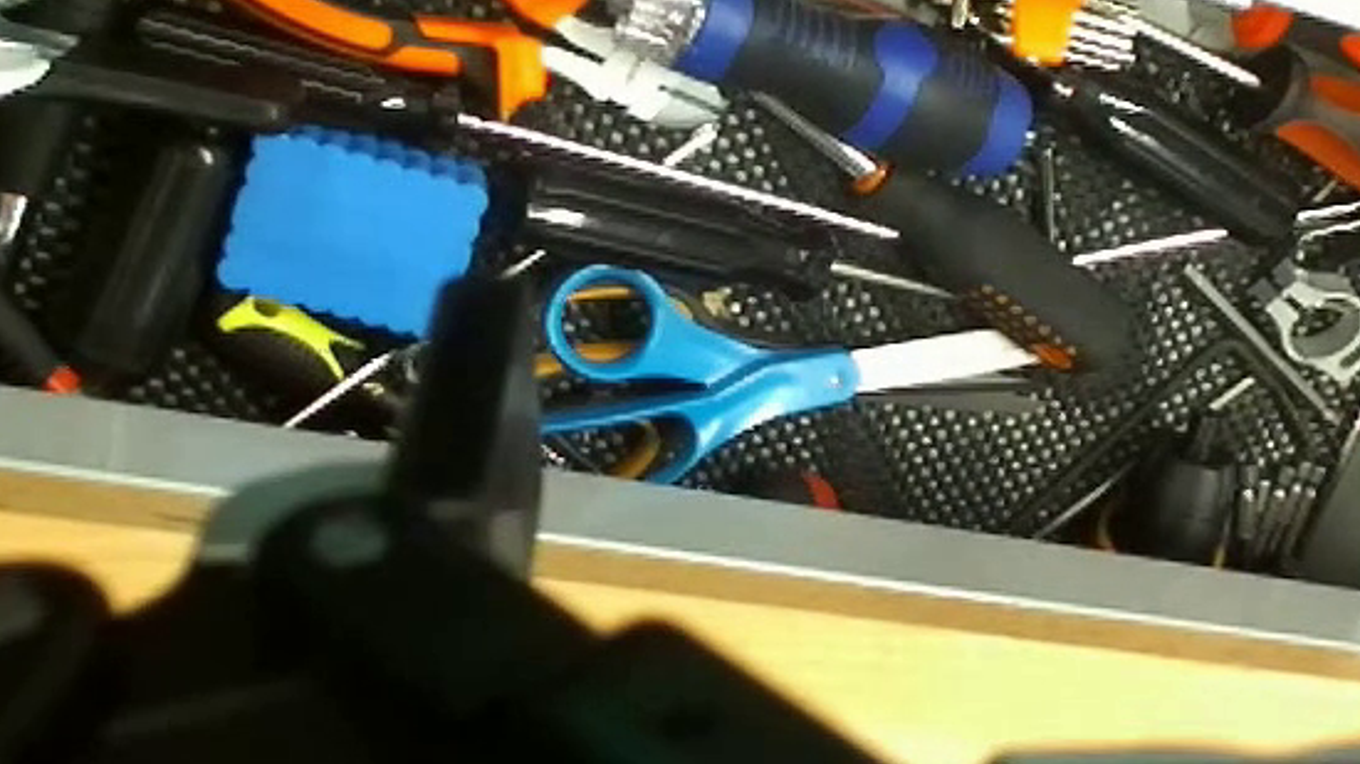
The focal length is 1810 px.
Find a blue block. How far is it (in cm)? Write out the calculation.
Location: (352, 226)
Edge pixels: (237, 198), (471, 258)
Apparent span = √((471 - 237)² + (258 - 198)²) = 242 px
Actual span ≈ 5.7 cm
Distance = focal length × actual span / apparent span = 1810 × 5.7 / 242 = 42.6 cm
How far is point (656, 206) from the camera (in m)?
0.475
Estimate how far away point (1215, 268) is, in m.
0.579
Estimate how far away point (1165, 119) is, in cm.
53.5
